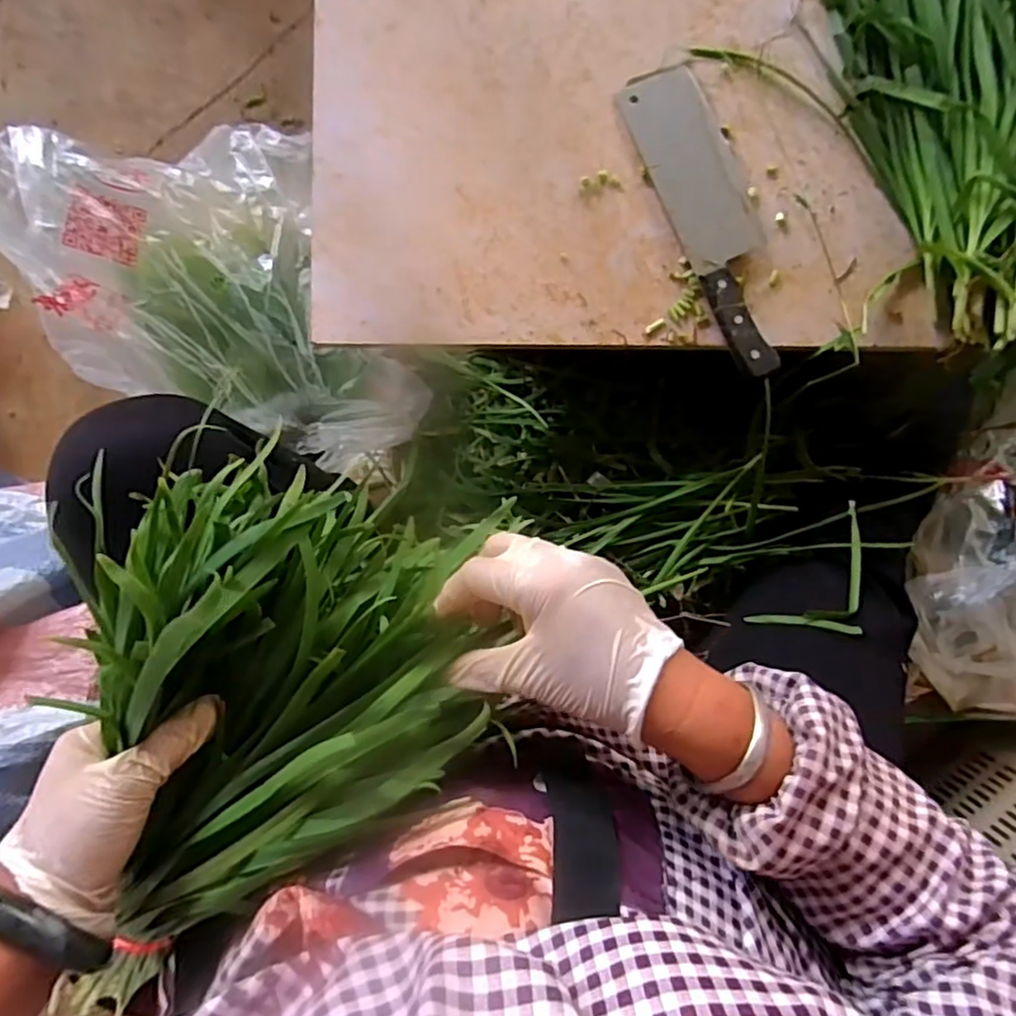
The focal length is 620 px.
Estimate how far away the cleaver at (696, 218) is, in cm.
52.2
